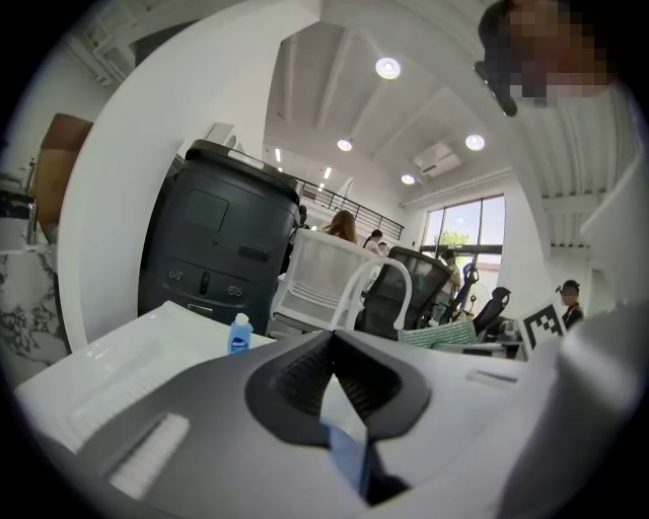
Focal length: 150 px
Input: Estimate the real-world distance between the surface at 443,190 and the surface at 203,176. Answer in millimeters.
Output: ~6100 millimeters
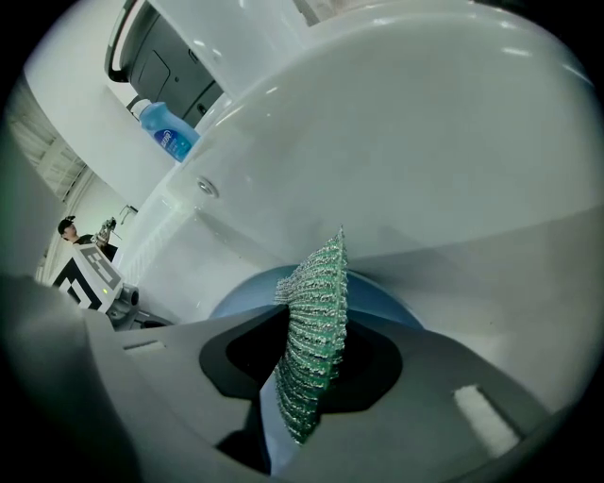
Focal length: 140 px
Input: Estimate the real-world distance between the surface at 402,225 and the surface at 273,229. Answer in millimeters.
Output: ~92 millimeters
